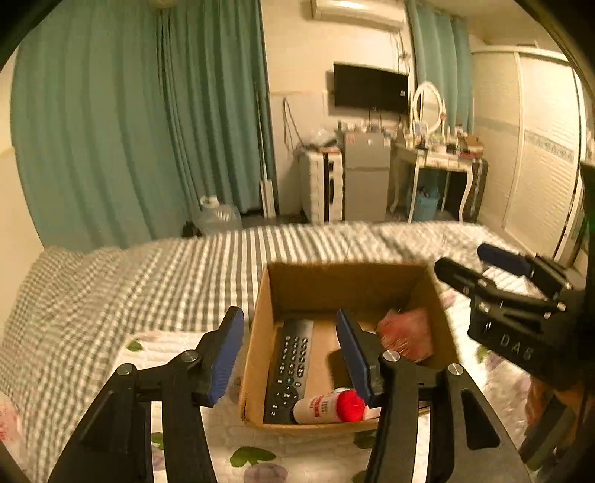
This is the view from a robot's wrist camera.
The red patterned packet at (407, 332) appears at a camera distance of 26.1 cm.
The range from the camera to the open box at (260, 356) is 23.5 cm.
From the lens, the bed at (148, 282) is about 39.0 cm away.
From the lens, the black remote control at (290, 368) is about 26.6 cm away.
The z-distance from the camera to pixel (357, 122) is 175.3 cm.
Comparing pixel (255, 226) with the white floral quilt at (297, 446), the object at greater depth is pixel (255, 226).
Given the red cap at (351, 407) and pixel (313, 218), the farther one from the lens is pixel (313, 218).
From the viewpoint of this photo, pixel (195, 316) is 33.4 cm away.
